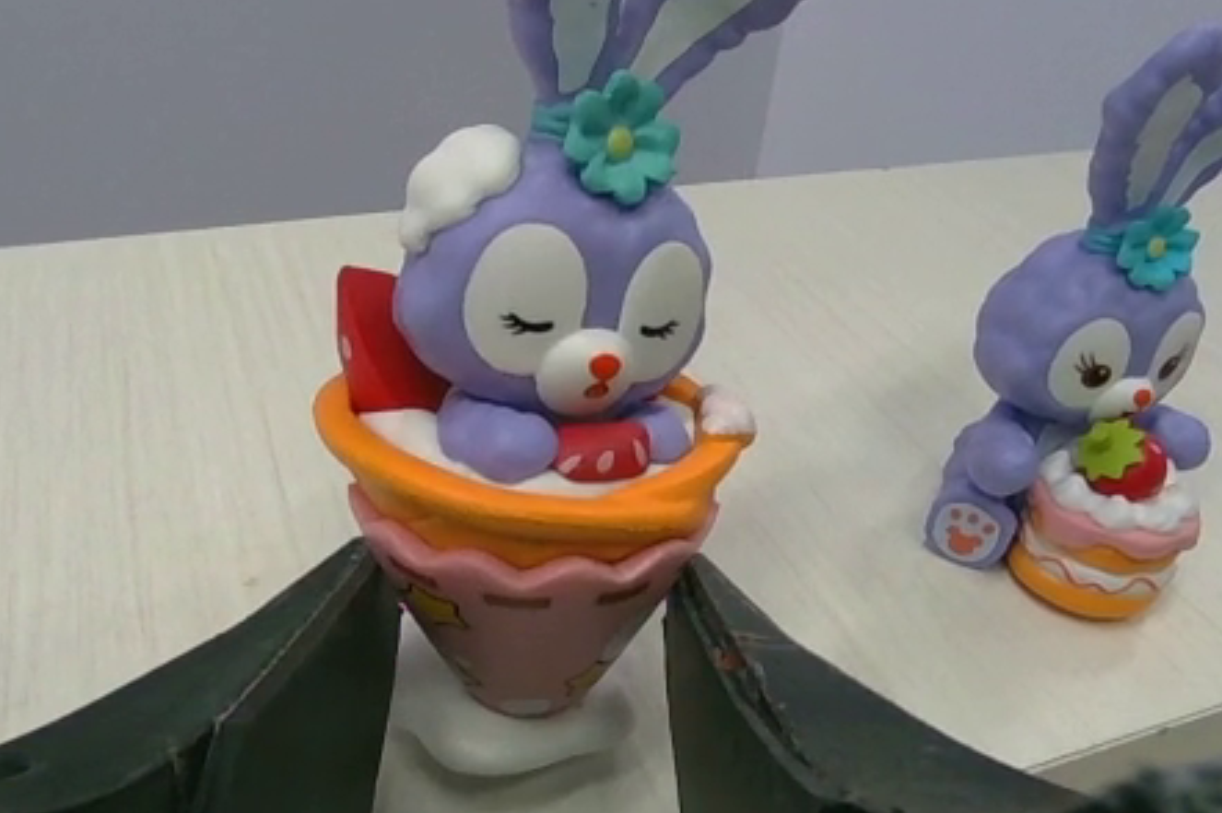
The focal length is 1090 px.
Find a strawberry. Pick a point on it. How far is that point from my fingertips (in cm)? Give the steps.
Where the fingertips would meet: pixel (527, 572), depth ≈ 14.9 cm
Strawberry: pixel (1126, 463), depth ≈ 16.6 cm
Forward = object depth - fingertip depth = 16.6 - 14.9 = 1.7 cm
Right of the fingertips ≈ 9.1 cm
Down from the fingertips ≈ -1.5 cm
Distance = √(forward² + right² + down²) = √(1.7² + 9.1² + (-1.5)²) = 9.4 cm
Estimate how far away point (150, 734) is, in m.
0.08
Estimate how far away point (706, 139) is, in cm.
65.3
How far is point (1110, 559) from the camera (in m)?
0.17
